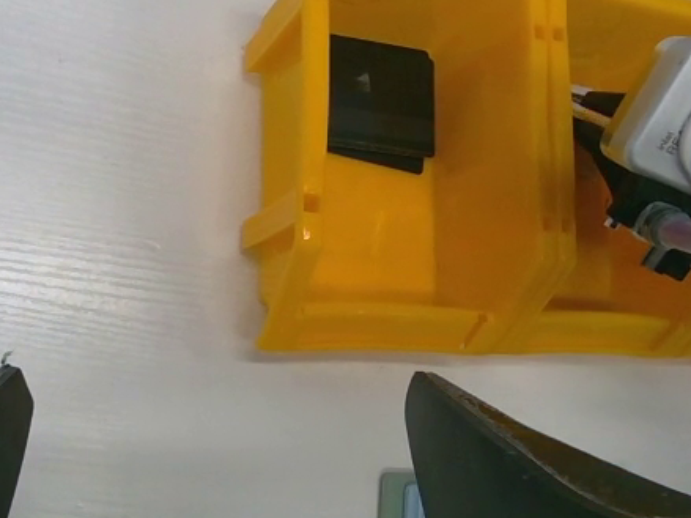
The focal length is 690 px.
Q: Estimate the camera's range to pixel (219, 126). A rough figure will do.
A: 34 centimeters.
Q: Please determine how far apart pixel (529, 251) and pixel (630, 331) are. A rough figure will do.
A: 10 centimeters.
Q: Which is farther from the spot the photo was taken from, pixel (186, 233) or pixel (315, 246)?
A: Pixel (186, 233).
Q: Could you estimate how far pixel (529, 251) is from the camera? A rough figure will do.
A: 32 centimeters.
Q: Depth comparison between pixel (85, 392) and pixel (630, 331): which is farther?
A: Pixel (630, 331).
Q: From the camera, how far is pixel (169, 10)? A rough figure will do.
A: 33 centimeters.
